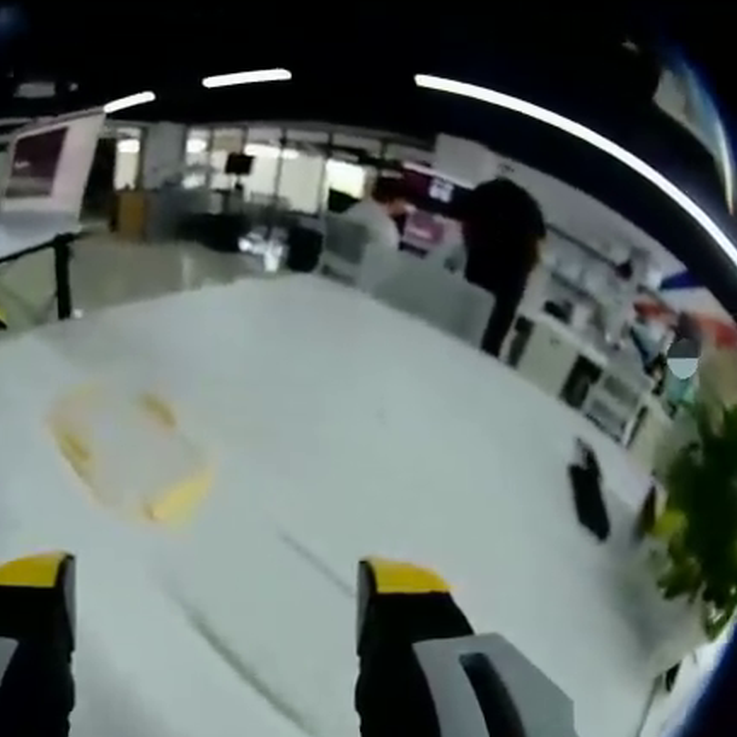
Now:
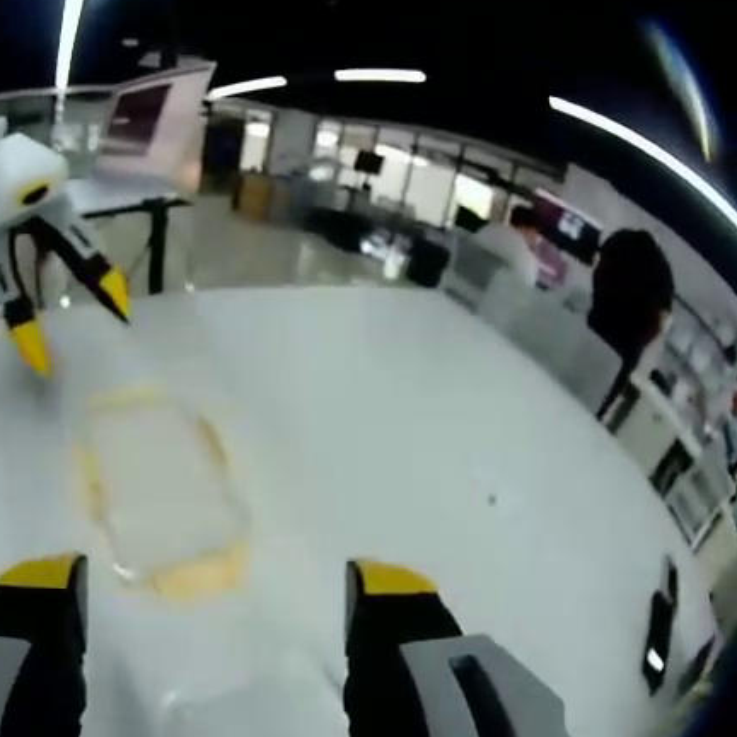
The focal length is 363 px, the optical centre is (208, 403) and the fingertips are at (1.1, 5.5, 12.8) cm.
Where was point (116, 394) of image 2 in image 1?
[66, 393]
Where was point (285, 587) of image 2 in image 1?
[249, 497]
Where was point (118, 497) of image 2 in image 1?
[95, 460]
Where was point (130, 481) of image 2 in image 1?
[101, 450]
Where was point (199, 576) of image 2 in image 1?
[178, 500]
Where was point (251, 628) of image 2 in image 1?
[235, 532]
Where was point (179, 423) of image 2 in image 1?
[128, 405]
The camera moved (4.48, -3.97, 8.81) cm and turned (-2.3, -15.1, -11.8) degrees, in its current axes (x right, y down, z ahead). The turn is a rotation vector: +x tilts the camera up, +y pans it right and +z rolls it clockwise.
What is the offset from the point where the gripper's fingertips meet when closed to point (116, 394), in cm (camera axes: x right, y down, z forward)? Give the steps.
Match in image 1: (66, 393)
Lens distortion: too large to triangulate
Depth ≈ 35.0 cm
Right of the camera ≈ -9.1 cm
Down from the camera ≈ -0.9 cm
From the fingertips = (right, down, depth) - fingertips = (-9.1, -0.9, 35.0) - (1.1, 5.5, 12.8) = (-10.2, -6.4, 22.2) cm
If I closed now, would that point be between the fingertips? no
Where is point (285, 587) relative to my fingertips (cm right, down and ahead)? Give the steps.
Match in image 1: (249, 497)
Lens distortion: too large to triangulate
Depth ≈ 21.6 cm
Right of the camera ≈ 5.1 cm
Down from the camera ≈ 12.3 cm
From the fingertips = (right, down, depth) - fingertips = (5.1, 12.3, 21.6) - (1.1, 5.5, 12.8) = (4.0, 6.8, 8.8) cm
If I closed now, would that point be between the fingertips? no
